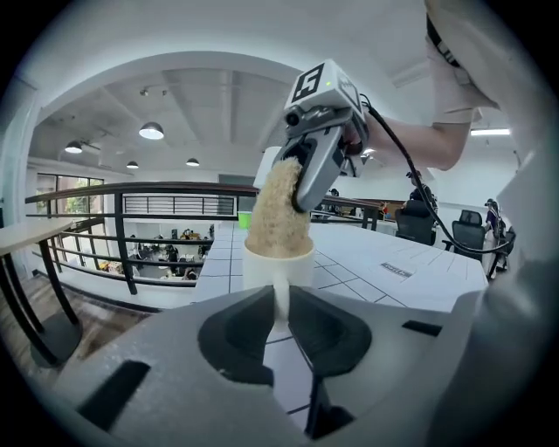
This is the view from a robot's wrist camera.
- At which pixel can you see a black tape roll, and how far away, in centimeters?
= black tape roll not found
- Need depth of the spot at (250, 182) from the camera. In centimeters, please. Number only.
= 638
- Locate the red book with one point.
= not found
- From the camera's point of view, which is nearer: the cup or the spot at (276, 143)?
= cup
